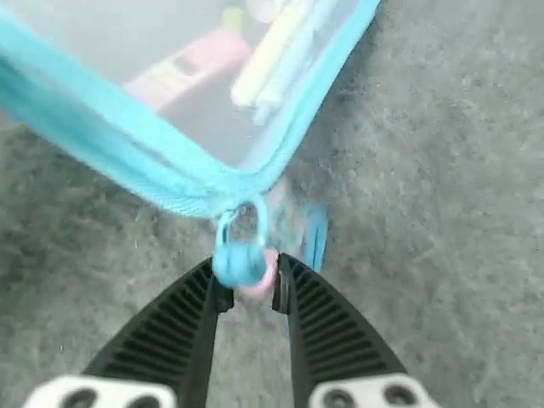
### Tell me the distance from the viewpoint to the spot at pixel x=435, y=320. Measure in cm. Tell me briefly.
About 23.7 centimeters.

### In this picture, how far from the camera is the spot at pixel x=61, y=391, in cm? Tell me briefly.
About 7.1 centimeters from the camera.

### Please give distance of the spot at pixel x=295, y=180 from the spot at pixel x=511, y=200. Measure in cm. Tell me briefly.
Somewhere around 14.6 centimeters.

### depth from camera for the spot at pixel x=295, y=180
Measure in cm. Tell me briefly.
That's 23.1 centimeters.

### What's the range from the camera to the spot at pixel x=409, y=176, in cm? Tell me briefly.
24.4 centimeters or so.

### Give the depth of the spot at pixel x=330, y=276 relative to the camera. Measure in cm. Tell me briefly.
I'd estimate 22.9 centimeters.

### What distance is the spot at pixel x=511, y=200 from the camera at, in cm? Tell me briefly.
I'd estimate 25.4 centimeters.

